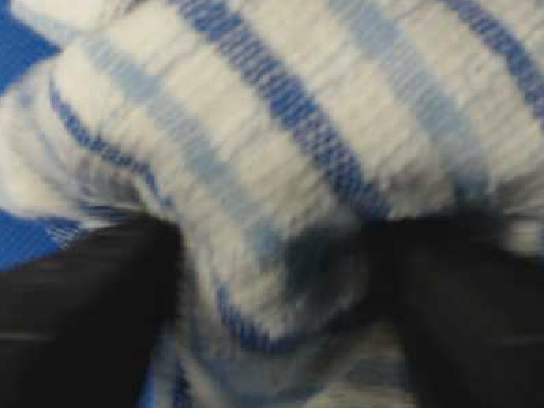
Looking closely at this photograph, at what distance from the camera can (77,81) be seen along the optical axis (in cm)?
12.5

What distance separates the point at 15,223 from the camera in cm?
17.5

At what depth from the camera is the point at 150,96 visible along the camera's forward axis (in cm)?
12.0

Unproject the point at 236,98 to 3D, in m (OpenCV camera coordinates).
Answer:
(-0.005, -0.014, 0.118)

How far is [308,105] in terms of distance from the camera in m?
0.117

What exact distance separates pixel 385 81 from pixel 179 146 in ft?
0.096

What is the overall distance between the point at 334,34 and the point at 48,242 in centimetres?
8.5

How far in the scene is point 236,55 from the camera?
118 mm

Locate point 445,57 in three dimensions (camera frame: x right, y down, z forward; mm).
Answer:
(23, -19, 117)

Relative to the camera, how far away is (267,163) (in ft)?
0.387

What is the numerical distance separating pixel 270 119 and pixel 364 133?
0.49 inches

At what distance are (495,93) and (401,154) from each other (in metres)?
0.015

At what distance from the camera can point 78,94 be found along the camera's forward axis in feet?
0.408

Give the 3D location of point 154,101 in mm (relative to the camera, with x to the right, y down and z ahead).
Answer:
(-16, -14, 120)

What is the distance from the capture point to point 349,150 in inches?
4.59

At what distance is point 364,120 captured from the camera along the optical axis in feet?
0.382
